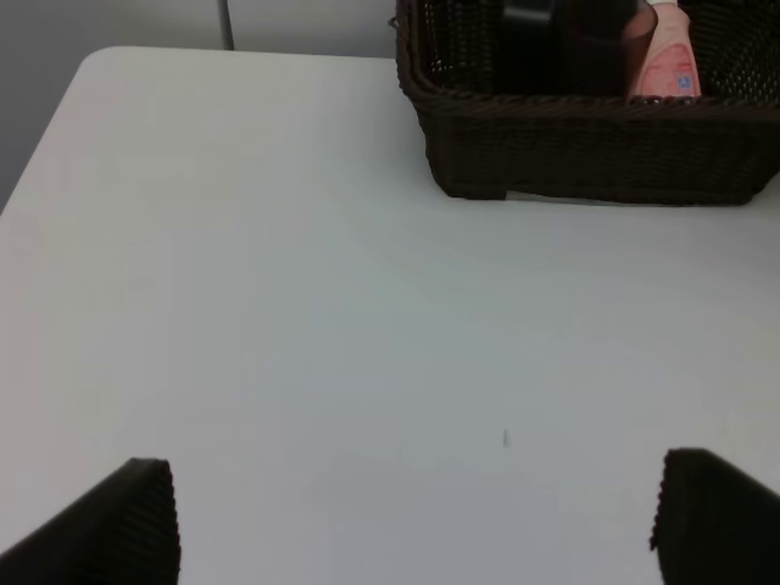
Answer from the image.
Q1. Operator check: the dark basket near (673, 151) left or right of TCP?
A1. Right

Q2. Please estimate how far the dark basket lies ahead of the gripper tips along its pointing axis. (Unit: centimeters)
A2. 38.1 cm

